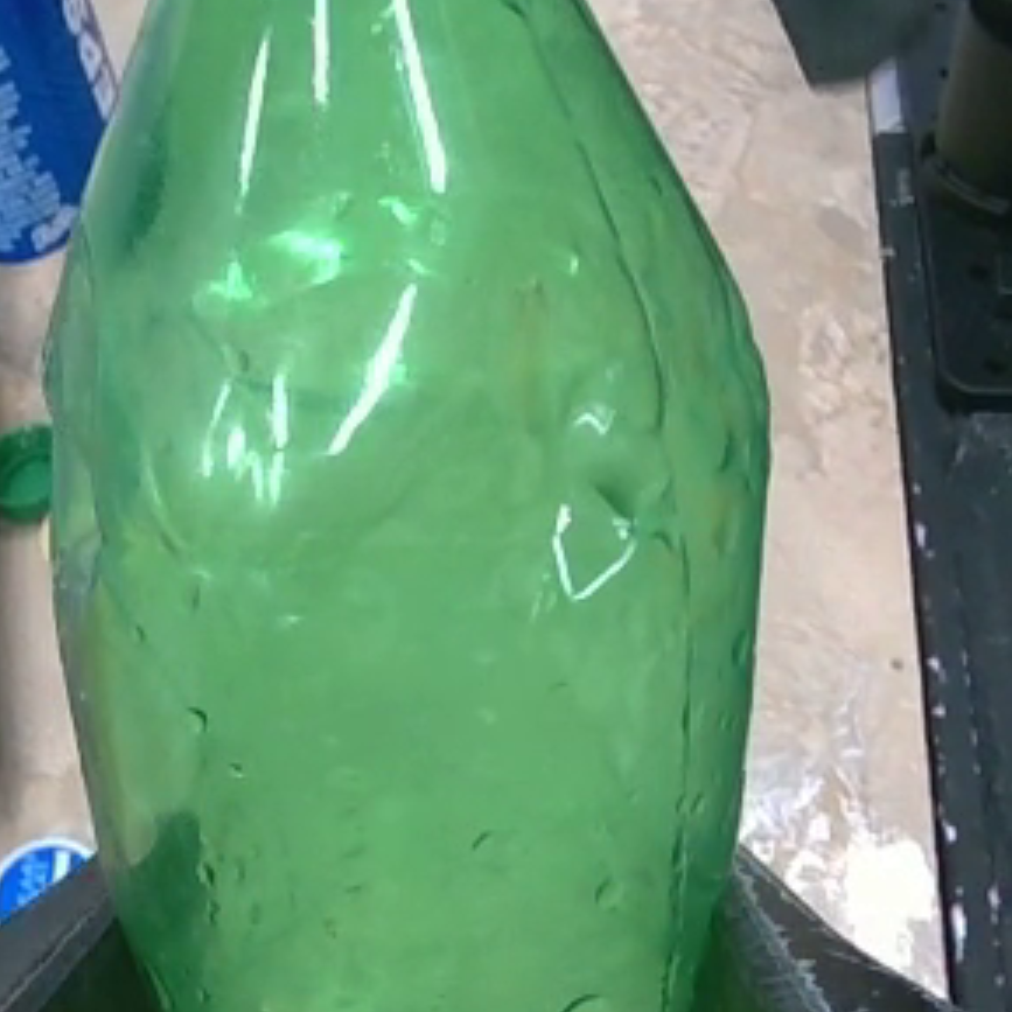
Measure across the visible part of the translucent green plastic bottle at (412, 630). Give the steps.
Physical size ~ 5.0 cm
Edges: (64, 630), (751, 630)
Size in pixels = 751 - 64 = 687 px
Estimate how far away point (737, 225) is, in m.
0.46
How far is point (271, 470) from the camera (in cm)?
8.4
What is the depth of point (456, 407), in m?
0.08
